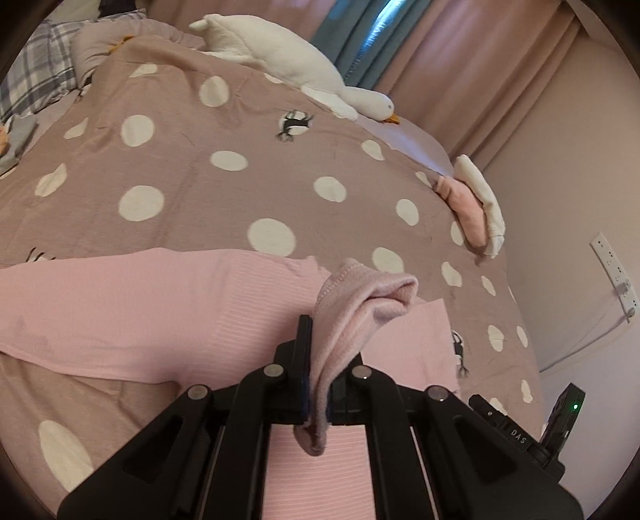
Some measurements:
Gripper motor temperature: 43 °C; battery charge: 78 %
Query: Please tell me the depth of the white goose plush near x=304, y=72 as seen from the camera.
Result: 520 mm
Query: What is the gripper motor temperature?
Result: The gripper motor temperature is 43 °C.
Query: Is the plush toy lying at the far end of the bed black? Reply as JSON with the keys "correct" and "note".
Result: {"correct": false, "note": "The plush toy is white, not black."}
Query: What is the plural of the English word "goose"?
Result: The plural of "goose" is "geese".
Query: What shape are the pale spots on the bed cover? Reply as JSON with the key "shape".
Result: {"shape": "round"}
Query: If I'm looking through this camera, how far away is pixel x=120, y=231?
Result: 219 mm
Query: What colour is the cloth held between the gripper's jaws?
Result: The cloth held between the jaws is pink.
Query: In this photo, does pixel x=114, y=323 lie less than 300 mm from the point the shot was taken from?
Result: yep
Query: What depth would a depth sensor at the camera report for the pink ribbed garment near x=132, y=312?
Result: 181 mm
